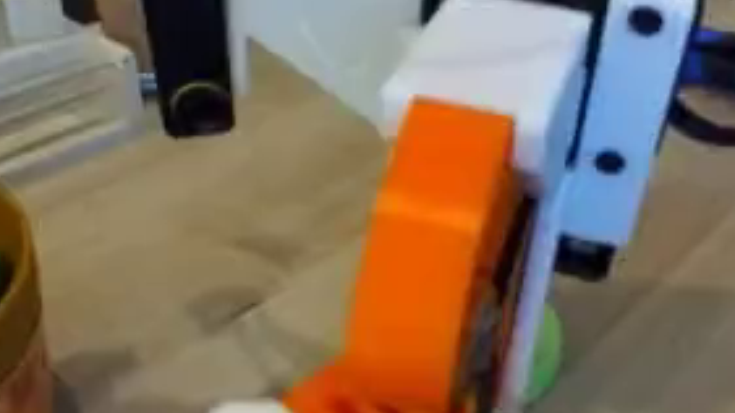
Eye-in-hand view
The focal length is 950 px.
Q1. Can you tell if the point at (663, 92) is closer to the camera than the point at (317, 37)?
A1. Yes.

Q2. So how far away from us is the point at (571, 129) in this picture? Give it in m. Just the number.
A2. 0.215

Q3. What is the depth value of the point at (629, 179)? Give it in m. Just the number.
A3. 0.228

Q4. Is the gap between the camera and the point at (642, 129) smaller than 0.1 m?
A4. No.

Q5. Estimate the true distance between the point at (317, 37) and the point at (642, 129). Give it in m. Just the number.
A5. 0.111

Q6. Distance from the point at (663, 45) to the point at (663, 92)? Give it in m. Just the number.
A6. 0.011

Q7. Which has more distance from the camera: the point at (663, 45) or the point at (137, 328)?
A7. point at (137, 328)

